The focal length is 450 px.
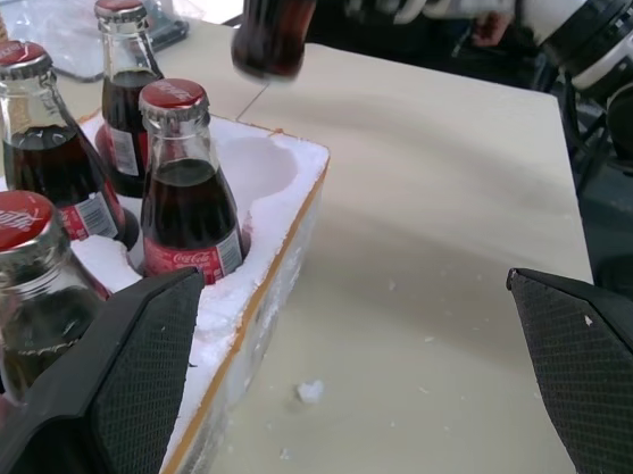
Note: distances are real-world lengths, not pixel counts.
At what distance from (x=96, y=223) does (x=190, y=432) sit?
130 millimetres

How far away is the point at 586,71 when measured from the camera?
1.063ft

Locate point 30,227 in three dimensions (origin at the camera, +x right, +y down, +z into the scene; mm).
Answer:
(-82, -3, 128)

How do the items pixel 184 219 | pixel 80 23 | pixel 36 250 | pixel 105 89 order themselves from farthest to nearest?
pixel 80 23 → pixel 105 89 → pixel 184 219 → pixel 36 250

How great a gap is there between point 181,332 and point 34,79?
181mm

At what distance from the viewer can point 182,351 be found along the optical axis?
0.285 ft

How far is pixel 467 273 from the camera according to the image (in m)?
0.38

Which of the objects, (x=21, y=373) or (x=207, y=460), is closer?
(x=21, y=373)

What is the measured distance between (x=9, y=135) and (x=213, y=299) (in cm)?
12.8

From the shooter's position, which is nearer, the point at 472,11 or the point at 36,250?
the point at 36,250

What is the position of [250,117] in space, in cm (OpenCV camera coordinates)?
(-7.8, -14.0, 53.0)

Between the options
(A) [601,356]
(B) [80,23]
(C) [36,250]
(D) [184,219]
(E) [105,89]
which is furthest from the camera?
(B) [80,23]

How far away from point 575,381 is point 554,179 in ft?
1.61

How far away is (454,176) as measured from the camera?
48.2cm

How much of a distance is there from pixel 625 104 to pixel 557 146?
0.27m

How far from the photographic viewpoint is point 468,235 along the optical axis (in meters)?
0.41

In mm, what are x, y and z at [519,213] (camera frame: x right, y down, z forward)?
(203, -24, 449)

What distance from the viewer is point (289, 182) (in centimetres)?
29.3

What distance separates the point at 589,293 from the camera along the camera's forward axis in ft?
0.26

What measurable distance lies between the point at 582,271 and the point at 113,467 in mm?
425

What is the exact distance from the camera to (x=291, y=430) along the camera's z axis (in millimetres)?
268

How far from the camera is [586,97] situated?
34.0 cm

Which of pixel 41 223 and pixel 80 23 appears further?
pixel 80 23
